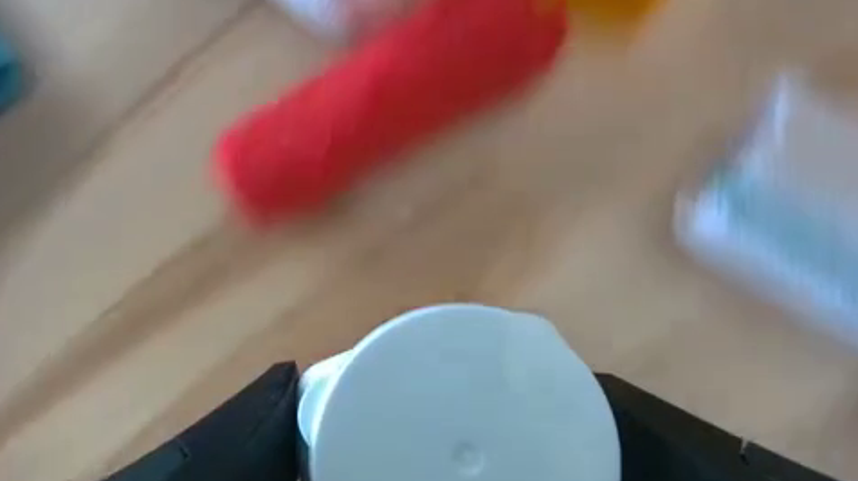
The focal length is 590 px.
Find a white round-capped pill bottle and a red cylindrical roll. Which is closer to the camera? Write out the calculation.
White round-capped pill bottle: pixel (458, 456), depth ~ 7.9 cm
Red cylindrical roll: pixel (392, 92), depth ~ 17.6 cm
Depths: 7.9 < 17.6
Answer: white round-capped pill bottle
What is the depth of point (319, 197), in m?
0.19
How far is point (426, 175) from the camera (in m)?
0.21
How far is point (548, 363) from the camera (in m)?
0.08
